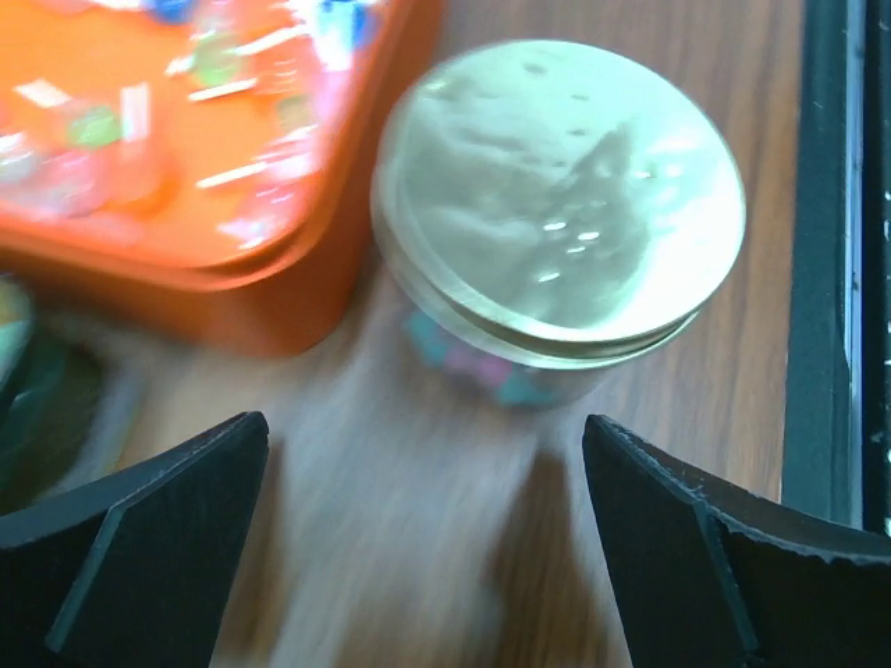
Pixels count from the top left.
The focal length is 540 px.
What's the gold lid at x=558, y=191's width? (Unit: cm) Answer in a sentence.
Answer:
Width-wise, the gold lid at x=558, y=191 comes in at 8.2 centimeters.
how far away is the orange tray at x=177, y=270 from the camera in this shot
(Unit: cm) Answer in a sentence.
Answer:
Looking through the camera, the orange tray at x=177, y=270 is about 11.9 centimeters away.
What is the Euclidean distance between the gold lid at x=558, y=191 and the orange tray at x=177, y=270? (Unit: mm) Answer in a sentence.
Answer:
The estimated distance from the orange tray at x=177, y=270 to the gold lid at x=558, y=191 is 86 millimeters.
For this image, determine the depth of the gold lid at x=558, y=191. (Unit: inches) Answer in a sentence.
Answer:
The distance from the camera to the gold lid at x=558, y=191 is 4.7 inches.
